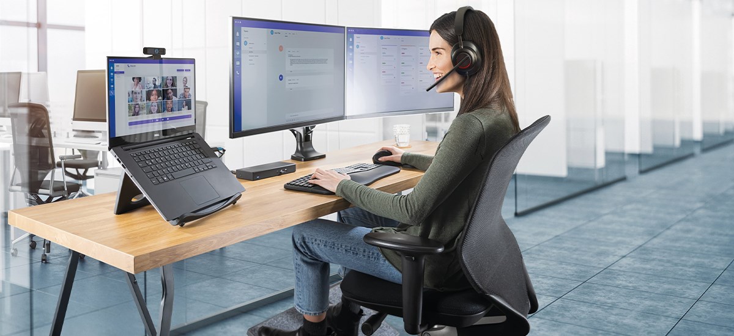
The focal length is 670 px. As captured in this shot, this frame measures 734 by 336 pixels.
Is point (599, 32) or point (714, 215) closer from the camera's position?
point (714, 215)

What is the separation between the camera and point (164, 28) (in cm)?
389

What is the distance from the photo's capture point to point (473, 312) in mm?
1727

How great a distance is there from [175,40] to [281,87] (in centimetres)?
198

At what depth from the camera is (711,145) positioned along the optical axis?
10.1 metres

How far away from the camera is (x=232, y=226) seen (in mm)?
1623

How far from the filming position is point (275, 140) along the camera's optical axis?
450cm

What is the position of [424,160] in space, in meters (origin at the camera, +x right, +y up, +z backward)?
(0.21, 0.03, -2.49)

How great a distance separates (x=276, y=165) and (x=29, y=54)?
94 centimetres

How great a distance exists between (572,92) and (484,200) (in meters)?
4.53

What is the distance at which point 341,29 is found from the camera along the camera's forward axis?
2670mm

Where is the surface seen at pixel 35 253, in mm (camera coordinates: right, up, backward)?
(-1161, -301, -2359)

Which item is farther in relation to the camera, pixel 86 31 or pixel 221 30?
pixel 221 30

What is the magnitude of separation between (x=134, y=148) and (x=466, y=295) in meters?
0.94

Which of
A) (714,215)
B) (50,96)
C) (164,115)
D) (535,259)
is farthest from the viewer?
(714,215)

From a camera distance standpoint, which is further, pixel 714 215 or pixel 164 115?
pixel 714 215

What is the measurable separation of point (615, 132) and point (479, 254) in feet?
18.2

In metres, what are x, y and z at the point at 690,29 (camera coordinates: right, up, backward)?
(4.30, 1.84, -8.98)

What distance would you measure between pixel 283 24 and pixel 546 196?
12.4 ft

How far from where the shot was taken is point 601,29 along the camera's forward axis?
20.9 feet

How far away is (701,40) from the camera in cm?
944

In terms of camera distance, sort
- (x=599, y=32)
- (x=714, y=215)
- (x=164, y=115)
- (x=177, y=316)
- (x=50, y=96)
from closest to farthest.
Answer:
(x=164, y=115)
(x=50, y=96)
(x=177, y=316)
(x=714, y=215)
(x=599, y=32)

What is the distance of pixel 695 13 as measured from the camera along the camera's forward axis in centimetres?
912
